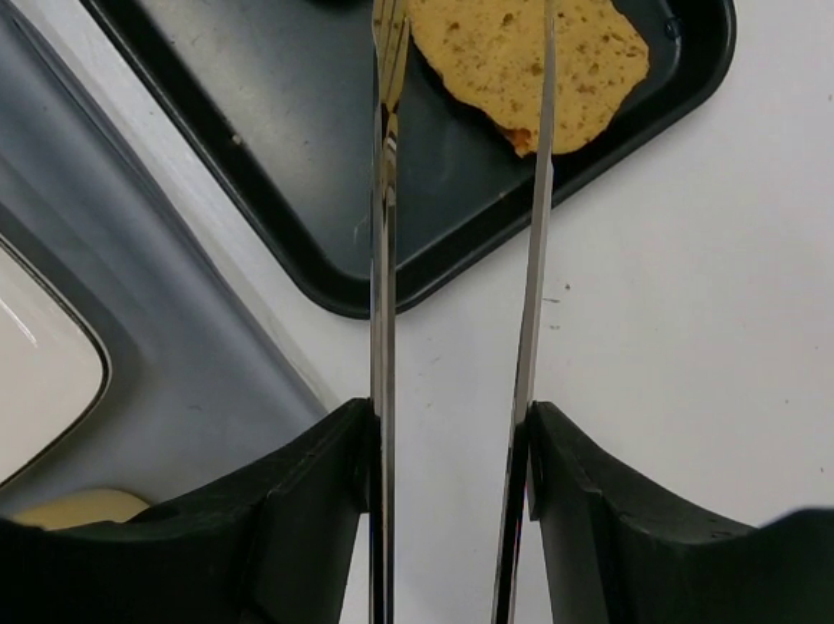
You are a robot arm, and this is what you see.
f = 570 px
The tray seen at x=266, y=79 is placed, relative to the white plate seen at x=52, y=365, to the right in this shot.
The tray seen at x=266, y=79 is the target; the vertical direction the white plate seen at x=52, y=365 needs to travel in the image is up.
